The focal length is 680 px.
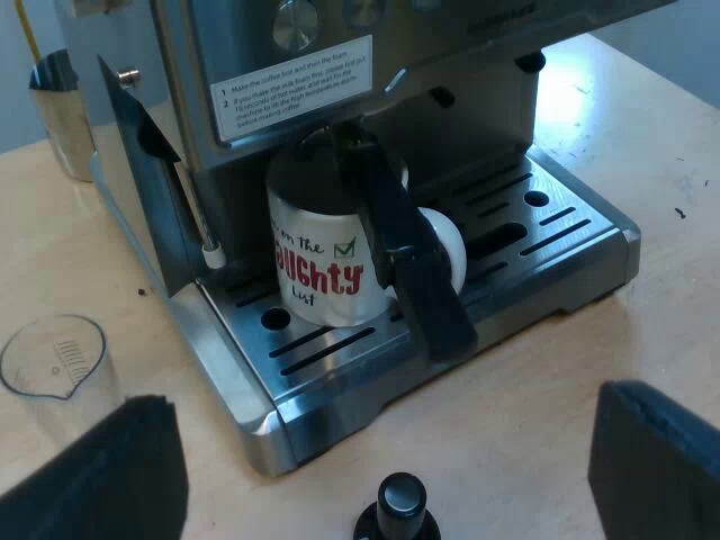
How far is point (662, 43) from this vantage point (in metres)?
1.457

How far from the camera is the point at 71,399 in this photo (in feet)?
1.074

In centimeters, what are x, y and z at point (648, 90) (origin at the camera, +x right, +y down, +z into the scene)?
(29.2, -20.6, 71.9)

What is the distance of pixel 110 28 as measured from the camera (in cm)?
29.2

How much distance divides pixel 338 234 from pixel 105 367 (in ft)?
0.446

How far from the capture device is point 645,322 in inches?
19.96

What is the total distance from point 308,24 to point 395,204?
81 mm

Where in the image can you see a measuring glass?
[52, 361]

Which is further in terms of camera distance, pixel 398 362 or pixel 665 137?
pixel 665 137

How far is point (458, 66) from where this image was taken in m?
0.304

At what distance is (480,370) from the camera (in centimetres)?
47.3

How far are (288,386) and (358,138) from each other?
154 millimetres

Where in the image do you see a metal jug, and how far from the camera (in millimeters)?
[63,111], 548 millimeters

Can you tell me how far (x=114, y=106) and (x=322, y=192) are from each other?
0.381 feet

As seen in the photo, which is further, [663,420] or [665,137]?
[665,137]

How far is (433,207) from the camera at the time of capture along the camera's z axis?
19.90 inches

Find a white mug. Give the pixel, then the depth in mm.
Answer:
(322, 271), 386 mm

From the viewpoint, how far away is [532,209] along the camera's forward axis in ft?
1.656

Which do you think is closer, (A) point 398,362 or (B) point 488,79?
(A) point 398,362

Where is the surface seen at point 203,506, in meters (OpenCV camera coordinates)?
(-0.098, 0.130, 0.405)

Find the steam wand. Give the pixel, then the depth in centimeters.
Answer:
(197, 213), 39.5 centimeters

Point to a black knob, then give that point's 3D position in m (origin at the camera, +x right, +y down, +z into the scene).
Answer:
(399, 506), at (0.015, 0.108, 0.337)
